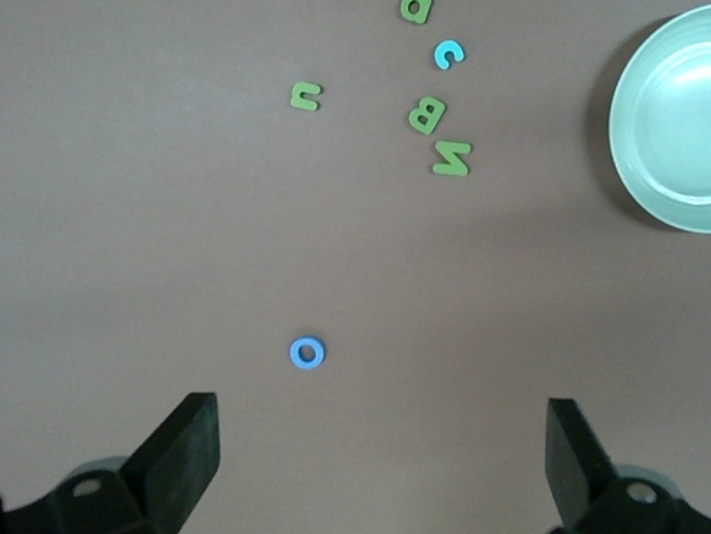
What about the small green letter seen at <424, 117>, within 10 inches of the jaw tips? Reply YES or NO.
=> NO
